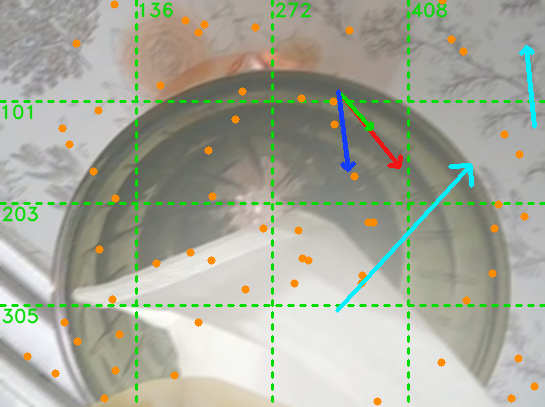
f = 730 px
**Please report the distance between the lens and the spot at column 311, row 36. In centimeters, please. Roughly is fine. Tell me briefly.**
Estimated at 32 cm.

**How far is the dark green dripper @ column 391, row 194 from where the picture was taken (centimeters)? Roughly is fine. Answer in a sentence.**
That's 20 cm.

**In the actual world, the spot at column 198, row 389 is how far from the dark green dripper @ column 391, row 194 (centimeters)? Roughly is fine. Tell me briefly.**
Straight line: 12 cm.

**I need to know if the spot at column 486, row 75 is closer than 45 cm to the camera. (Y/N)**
Y.

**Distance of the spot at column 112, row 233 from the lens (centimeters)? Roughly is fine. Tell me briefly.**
Maybe 18 cm.

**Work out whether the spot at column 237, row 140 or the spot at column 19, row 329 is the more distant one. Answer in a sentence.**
The spot at column 19, row 329 lies farther out.

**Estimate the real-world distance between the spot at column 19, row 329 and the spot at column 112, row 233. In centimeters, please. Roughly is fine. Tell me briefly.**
About 19 cm apart.

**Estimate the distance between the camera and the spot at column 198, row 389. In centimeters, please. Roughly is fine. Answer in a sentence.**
That's 9 cm.

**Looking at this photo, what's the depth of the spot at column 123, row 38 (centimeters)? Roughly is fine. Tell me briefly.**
Close to 31 cm.

